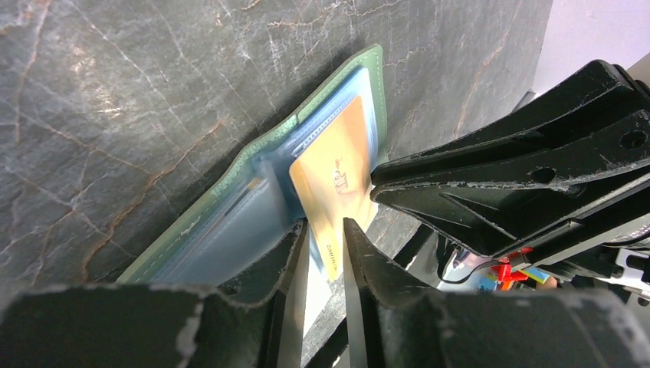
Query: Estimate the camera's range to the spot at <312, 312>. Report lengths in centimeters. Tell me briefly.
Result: The depth of the spot at <312, 312> is 19.1 cm.
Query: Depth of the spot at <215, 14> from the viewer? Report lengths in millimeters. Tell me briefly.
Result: Seen from the camera, the spot at <215, 14> lies at a depth of 99 mm.
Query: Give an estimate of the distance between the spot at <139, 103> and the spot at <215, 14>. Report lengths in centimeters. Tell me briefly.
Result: The distance from the spot at <139, 103> to the spot at <215, 14> is 3.5 cm.
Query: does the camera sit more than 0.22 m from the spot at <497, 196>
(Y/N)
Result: N
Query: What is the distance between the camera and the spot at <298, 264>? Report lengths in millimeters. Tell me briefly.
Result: The spot at <298, 264> appears at a camera distance of 100 mm.
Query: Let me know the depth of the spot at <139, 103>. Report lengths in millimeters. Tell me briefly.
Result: The depth of the spot at <139, 103> is 90 mm.
